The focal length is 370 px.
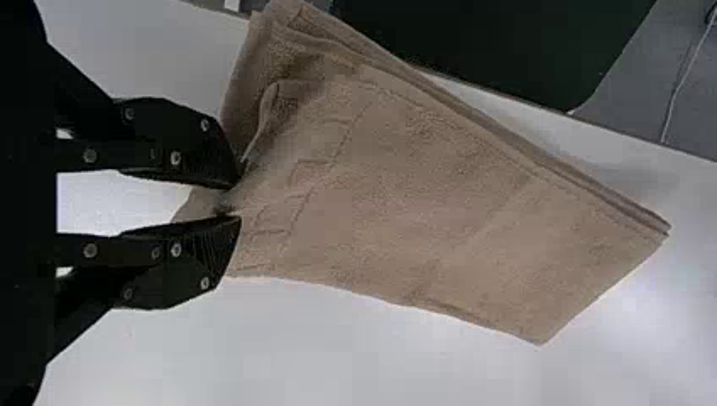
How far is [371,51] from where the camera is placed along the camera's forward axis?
23.1 centimetres

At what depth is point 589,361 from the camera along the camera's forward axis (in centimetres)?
51.0

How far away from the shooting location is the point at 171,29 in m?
0.202

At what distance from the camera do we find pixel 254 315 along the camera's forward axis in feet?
1.125

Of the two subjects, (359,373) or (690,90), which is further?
(690,90)

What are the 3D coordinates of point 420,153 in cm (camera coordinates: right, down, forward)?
(4.0, -3.4, 26.1)

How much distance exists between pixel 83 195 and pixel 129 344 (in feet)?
0.542

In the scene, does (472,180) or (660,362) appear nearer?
(472,180)

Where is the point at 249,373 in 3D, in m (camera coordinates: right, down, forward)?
(-0.124, 0.185, 0.394)

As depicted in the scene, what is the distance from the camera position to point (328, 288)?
0.339 metres

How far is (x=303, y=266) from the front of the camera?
11.44 inches

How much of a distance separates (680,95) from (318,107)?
1.523 metres

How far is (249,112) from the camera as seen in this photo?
0.228 meters

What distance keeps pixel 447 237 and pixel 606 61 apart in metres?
0.697

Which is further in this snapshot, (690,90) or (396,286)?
(690,90)

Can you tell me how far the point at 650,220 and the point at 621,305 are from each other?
7.27 inches

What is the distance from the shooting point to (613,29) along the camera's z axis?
2.346ft

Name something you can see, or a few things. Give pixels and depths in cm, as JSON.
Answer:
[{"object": "brown towel", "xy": [423, 195], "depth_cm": 27.9}]
